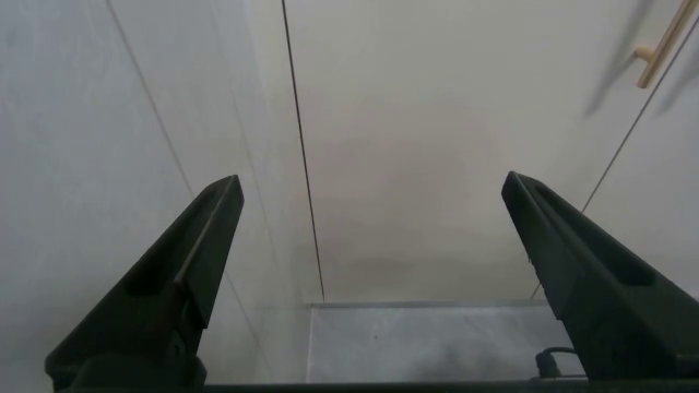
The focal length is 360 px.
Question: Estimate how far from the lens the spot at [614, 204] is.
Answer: ~18.1 inches

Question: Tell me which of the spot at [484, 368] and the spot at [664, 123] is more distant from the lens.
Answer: the spot at [484, 368]

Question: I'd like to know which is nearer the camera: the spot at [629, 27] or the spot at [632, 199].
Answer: the spot at [629, 27]

